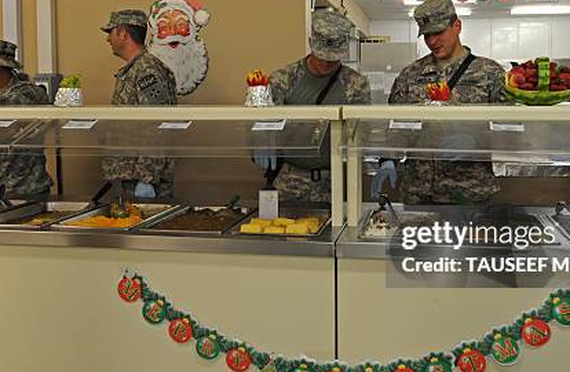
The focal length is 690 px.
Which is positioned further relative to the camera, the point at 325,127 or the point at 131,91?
the point at 131,91

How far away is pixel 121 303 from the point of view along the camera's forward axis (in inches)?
92.0

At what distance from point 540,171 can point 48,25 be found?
2.97m

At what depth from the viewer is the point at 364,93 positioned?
3088 mm

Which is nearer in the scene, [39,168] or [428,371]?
[428,371]

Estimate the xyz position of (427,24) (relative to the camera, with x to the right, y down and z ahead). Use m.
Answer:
(0.61, -0.70, 2.92)

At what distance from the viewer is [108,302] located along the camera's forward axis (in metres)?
2.35

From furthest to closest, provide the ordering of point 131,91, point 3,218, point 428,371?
point 131,91 → point 3,218 → point 428,371

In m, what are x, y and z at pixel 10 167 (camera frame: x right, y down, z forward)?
(-1.32, -0.09, 3.36)

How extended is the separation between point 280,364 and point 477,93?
1.50 metres

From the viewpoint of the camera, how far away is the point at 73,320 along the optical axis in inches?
94.3

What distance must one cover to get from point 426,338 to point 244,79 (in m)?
2.27

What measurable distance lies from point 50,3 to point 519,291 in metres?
3.34

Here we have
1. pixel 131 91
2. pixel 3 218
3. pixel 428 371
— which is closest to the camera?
pixel 428 371

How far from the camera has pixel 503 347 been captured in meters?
2.04

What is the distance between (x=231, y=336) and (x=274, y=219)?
420 mm

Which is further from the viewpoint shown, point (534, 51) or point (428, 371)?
point (534, 51)

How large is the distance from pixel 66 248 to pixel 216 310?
0.57 meters

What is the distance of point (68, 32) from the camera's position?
4.24 metres

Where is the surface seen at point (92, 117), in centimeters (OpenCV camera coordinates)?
(-68, -24, 246)

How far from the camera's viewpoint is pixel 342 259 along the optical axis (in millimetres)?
2136

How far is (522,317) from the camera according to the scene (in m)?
2.04

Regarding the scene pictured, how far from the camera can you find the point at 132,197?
9.89 ft
